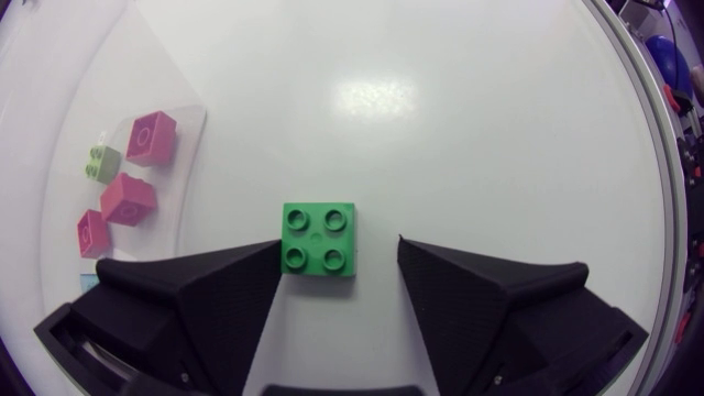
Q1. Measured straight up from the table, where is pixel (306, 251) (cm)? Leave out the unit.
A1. 2

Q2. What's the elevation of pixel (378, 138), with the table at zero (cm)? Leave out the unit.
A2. 0

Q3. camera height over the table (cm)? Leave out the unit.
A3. 12

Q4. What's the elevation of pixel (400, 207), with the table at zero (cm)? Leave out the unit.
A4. 0

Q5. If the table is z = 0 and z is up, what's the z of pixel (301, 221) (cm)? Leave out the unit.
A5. 2

